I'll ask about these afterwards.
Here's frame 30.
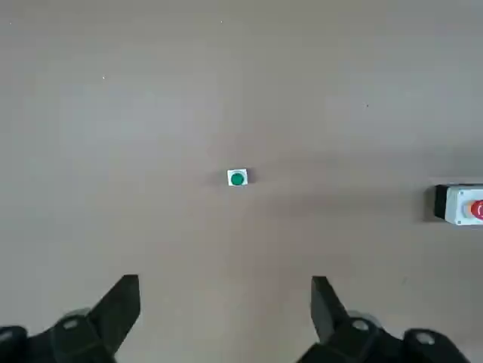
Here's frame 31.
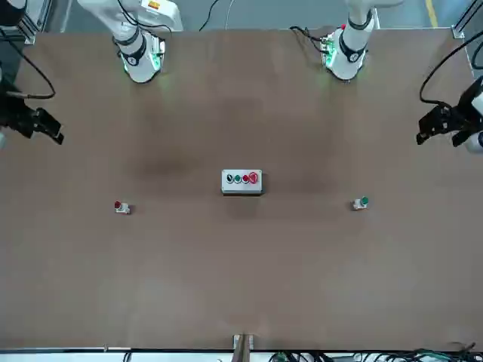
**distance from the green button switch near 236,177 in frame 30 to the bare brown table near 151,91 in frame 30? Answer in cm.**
24.4 cm.

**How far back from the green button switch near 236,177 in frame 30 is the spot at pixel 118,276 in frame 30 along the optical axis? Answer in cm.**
8.9 cm.

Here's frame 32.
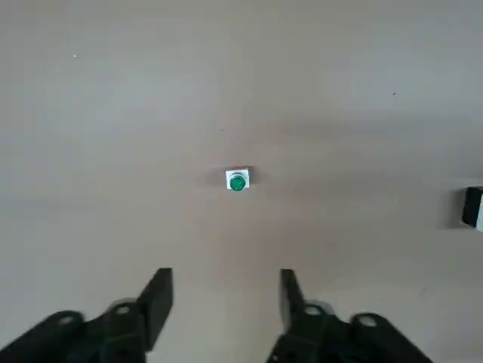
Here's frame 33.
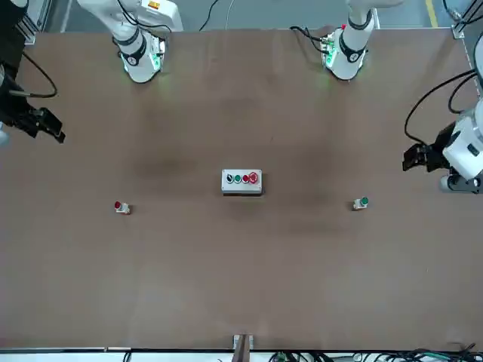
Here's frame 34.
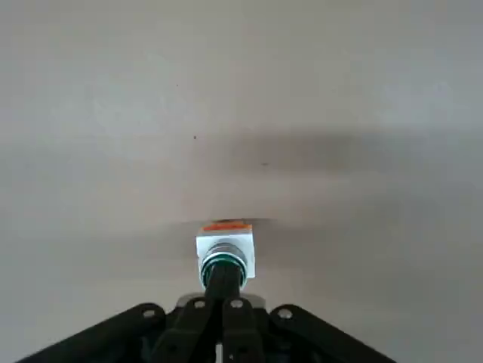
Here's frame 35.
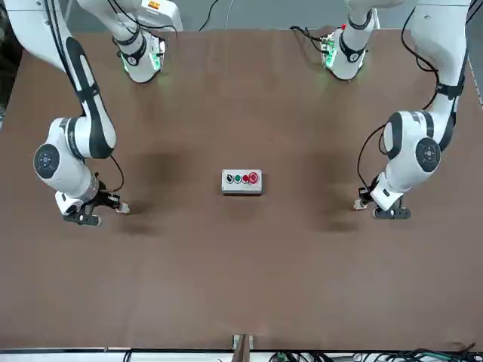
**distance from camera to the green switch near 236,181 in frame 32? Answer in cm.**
46.1 cm.

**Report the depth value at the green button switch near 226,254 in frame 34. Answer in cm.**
17.7 cm.

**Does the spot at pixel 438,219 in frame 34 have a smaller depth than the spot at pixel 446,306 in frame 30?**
Yes.

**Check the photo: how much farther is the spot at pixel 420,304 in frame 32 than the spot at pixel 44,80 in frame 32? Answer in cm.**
11.7 cm.

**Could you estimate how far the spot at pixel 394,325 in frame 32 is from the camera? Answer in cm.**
60.5 cm.

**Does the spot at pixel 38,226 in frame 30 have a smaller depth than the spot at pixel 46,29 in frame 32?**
No.

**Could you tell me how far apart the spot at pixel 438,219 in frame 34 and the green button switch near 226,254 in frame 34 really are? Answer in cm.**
17.6 cm.

